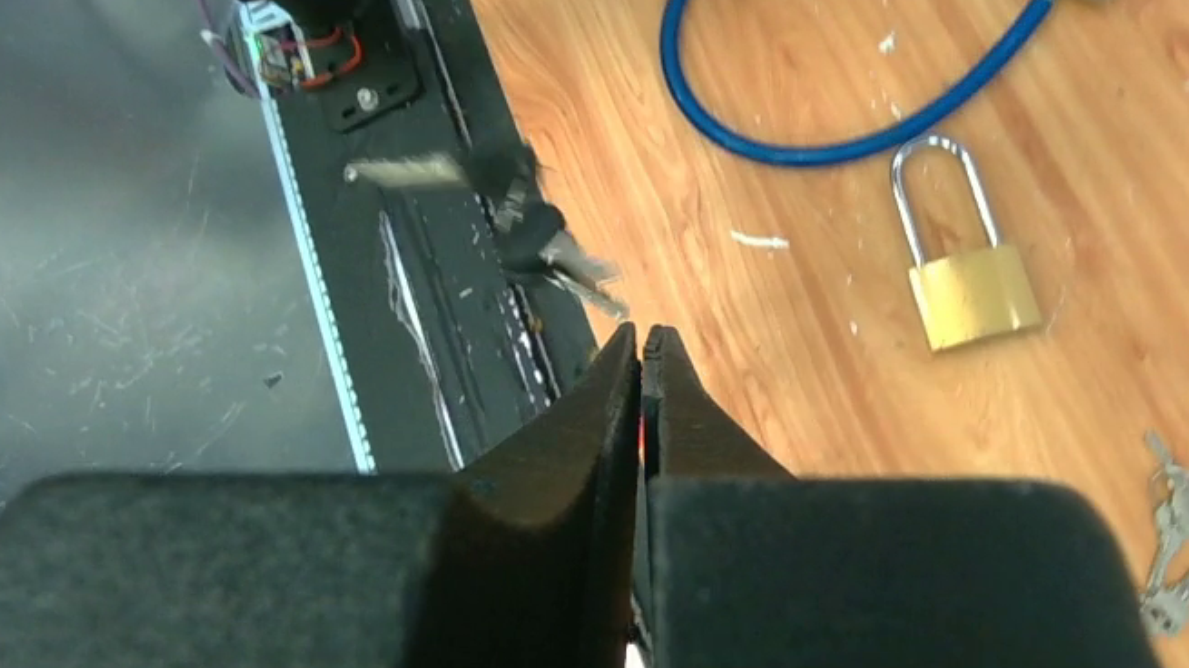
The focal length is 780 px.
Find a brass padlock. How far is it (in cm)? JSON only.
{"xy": [973, 294], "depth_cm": 39.9}
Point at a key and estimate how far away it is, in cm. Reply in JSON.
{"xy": [1166, 603], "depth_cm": 36.2}
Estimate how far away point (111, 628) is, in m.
0.030
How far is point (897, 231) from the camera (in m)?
0.430
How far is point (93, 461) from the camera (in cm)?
51.7
